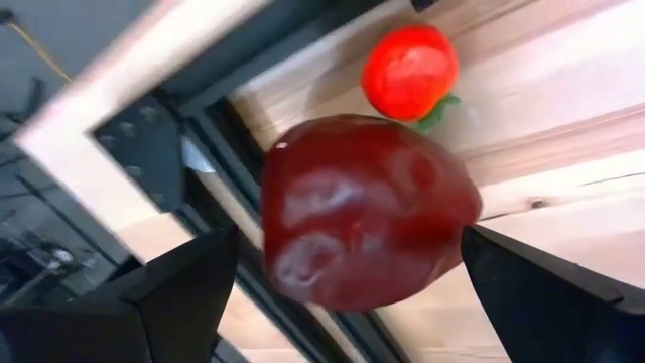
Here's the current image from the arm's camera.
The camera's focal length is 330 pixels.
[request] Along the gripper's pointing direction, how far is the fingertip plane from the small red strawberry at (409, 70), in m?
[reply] 0.018 m
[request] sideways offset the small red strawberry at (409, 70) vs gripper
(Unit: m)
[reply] 0.018 m right
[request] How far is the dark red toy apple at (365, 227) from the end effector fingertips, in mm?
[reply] 10 mm
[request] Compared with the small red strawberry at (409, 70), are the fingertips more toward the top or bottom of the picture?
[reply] bottom
